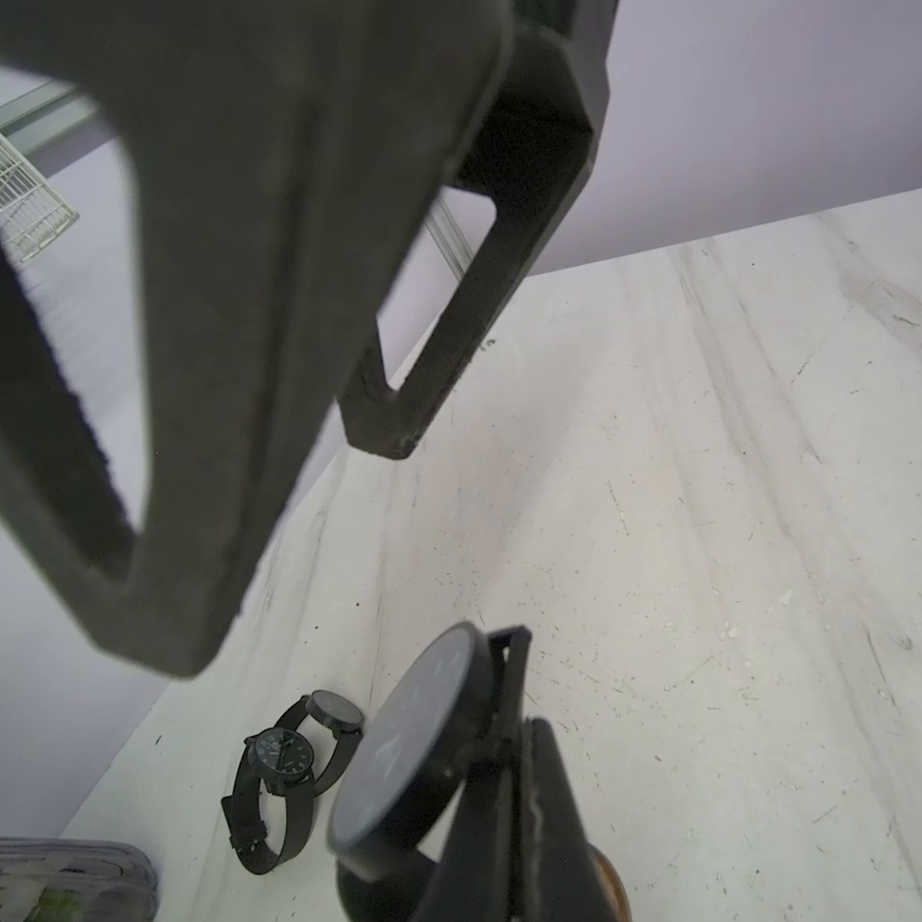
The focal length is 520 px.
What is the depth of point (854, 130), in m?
0.507
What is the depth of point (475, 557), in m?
0.429
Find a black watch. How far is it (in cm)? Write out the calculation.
Pixel: (276, 763)
Opposite edges: (242, 755), (317, 795)
Span in pixels = sqrt((317 - 242)^2 + (795 - 755)^2) = 85 px
Physical span ≈ 5.3 cm
Depth = focal length * physical span / span in pixels = 520 * 5.3 / 85 = 32.4 cm
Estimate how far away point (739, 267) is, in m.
0.515
